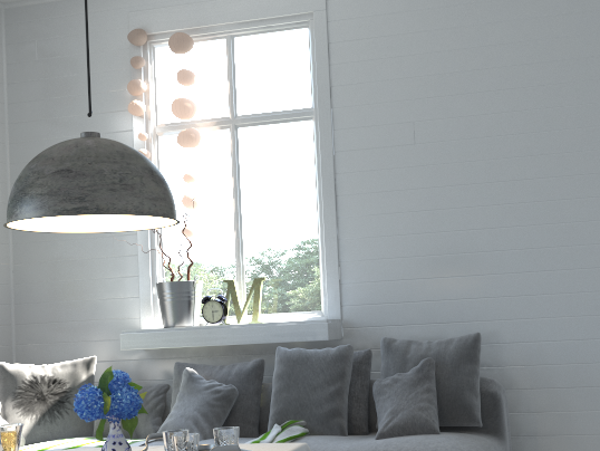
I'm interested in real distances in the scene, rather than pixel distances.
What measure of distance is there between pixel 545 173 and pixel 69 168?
363cm

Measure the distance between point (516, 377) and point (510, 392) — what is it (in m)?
0.10

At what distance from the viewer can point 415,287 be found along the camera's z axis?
6431mm

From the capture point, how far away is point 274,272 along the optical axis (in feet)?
22.5

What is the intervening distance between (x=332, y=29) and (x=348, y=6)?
187 mm

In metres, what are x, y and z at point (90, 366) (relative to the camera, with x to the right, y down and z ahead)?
(-1.40, 0.95, 6.78)

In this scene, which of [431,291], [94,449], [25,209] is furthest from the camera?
[431,291]

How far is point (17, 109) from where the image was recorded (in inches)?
298

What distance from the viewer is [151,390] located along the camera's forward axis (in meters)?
6.57

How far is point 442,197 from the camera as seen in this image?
21.0ft

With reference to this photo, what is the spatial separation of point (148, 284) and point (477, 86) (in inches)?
105

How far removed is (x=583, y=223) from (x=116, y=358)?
339 cm

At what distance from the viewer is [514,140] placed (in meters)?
6.28

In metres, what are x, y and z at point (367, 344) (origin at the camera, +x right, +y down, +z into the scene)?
(0.45, 0.79, 6.51)

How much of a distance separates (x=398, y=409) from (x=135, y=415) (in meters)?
2.39

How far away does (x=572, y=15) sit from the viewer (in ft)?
20.4

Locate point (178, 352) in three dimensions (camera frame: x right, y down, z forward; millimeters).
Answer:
(-838, 885, 6980)

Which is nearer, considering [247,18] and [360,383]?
[360,383]

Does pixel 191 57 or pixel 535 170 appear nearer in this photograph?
pixel 535 170

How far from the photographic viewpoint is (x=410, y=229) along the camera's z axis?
6471 millimetres

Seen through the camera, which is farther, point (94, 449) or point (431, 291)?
point (431, 291)

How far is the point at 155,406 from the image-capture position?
648 centimetres

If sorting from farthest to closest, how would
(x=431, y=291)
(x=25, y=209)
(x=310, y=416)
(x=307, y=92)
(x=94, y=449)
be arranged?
(x=307, y=92) > (x=431, y=291) > (x=310, y=416) > (x=94, y=449) > (x=25, y=209)
